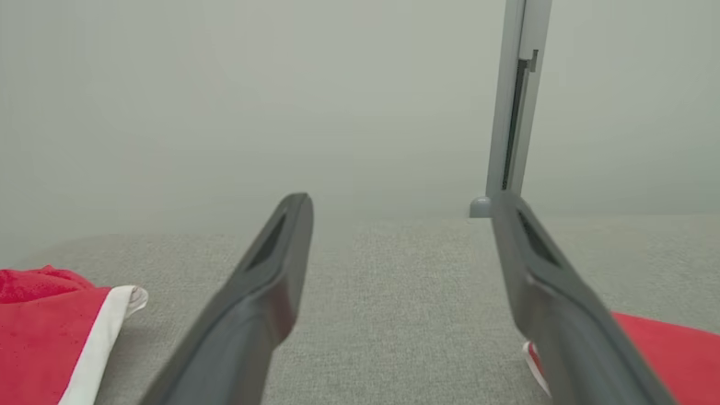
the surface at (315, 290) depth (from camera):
37.3cm
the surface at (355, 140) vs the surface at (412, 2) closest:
the surface at (412, 2)
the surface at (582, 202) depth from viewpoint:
78.1cm
